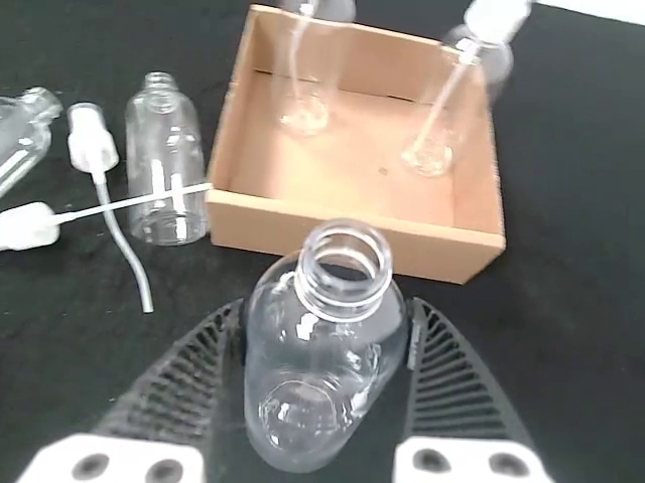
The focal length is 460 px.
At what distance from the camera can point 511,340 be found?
0.261m

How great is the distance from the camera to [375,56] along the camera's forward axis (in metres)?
0.308

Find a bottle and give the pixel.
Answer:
[323,372]

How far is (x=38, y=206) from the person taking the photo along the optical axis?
24.3 cm

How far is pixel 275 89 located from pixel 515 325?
21.3cm

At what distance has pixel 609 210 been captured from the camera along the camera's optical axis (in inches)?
12.00

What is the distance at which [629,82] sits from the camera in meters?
0.363

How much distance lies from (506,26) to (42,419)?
1.000 ft

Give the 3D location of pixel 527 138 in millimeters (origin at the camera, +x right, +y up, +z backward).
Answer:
(148, 69, -324)

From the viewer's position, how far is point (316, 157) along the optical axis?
302 millimetres

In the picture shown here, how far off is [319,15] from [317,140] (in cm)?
7.8

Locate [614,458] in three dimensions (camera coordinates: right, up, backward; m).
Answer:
(0.157, -0.117, -0.240)

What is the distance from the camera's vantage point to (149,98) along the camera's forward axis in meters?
0.270

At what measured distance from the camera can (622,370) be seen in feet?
0.854

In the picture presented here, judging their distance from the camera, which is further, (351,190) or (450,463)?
(351,190)

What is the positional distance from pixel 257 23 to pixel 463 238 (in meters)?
0.192

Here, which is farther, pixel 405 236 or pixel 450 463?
pixel 405 236

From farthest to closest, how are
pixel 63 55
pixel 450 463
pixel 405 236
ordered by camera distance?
pixel 63 55, pixel 405 236, pixel 450 463
